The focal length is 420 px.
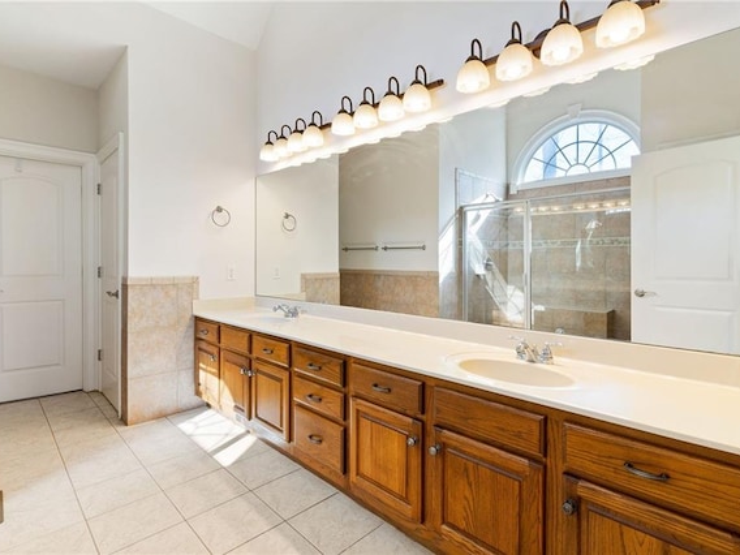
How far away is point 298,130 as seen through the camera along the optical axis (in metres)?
2.97

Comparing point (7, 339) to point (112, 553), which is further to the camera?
point (7, 339)

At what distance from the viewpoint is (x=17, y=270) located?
3.41 metres

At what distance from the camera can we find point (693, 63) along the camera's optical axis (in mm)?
1461

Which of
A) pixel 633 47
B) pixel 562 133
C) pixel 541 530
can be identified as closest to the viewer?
pixel 541 530

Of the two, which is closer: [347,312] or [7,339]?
[347,312]

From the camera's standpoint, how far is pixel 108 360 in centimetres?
343

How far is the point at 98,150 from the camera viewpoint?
3598mm

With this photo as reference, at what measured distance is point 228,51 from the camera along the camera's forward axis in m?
3.34

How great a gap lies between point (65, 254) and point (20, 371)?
104 centimetres

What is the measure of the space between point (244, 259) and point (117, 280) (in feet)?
3.08

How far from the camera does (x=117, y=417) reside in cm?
308

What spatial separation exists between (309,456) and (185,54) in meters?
2.98

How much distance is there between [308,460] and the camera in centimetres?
218

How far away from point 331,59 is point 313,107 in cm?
33

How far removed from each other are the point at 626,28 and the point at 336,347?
1675 mm

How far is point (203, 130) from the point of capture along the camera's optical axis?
321 cm

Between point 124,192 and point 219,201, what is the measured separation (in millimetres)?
664

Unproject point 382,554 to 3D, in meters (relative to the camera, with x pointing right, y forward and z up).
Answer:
(0.05, 1.70, -1.13)

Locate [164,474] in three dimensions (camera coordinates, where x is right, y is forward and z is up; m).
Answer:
(-1.15, 2.30, -1.10)

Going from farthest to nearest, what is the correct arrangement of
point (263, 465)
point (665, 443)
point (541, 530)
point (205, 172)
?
point (205, 172) → point (263, 465) → point (541, 530) → point (665, 443)

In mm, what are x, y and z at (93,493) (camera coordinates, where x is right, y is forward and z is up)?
(-1421, 2108, -1106)

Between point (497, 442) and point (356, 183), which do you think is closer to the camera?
point (497, 442)
